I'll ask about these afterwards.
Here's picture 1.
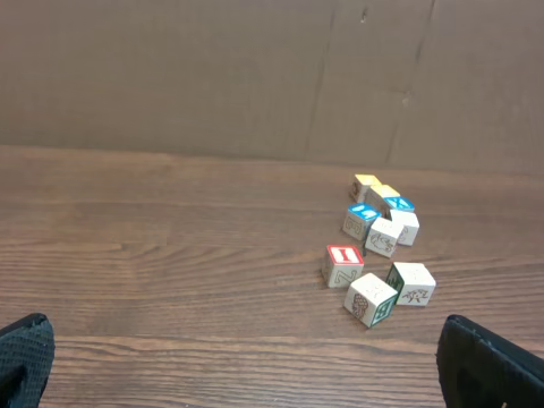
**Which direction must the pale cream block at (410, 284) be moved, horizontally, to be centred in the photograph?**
left

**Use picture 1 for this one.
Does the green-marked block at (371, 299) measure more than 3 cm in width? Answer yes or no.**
yes

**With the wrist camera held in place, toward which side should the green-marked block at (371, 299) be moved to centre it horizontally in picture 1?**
left

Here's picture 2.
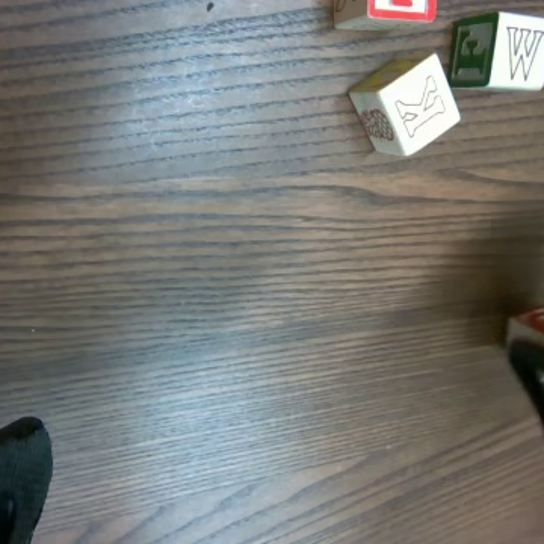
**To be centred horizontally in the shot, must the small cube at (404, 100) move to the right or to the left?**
left

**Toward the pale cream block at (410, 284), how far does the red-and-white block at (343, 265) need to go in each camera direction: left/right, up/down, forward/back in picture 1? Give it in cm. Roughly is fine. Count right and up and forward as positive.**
[6, -1, -1]

